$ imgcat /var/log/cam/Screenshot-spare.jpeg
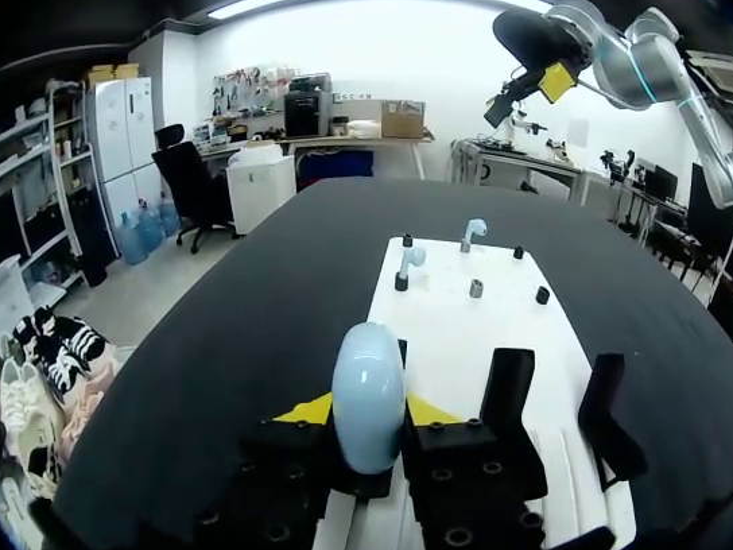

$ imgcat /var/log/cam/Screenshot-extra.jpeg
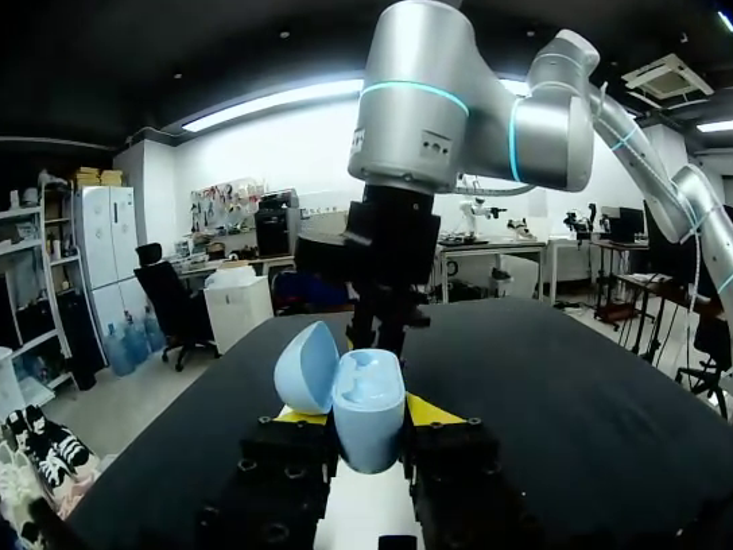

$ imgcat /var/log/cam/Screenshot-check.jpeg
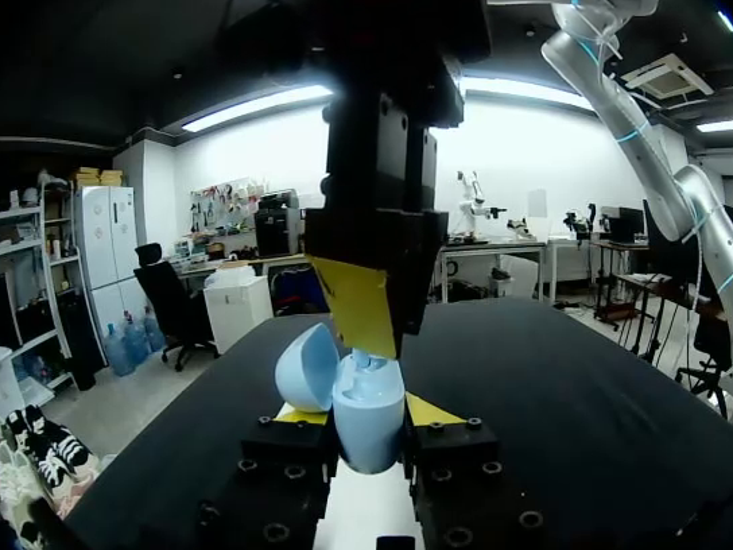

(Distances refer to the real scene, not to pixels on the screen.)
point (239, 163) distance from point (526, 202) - 343 centimetres
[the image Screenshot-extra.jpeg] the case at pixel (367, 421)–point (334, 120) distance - 339 centimetres
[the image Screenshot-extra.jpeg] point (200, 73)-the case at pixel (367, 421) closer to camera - the case at pixel (367, 421)
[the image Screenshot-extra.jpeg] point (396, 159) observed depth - 20 centimetres
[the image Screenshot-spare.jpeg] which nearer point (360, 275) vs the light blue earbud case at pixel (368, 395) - the light blue earbud case at pixel (368, 395)
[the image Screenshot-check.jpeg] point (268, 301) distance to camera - 238 centimetres
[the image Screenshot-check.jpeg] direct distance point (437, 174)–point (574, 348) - 283 centimetres
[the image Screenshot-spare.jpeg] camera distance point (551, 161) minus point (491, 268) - 158 centimetres
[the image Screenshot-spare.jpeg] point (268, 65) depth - 244 centimetres
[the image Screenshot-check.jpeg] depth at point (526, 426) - 22 centimetres
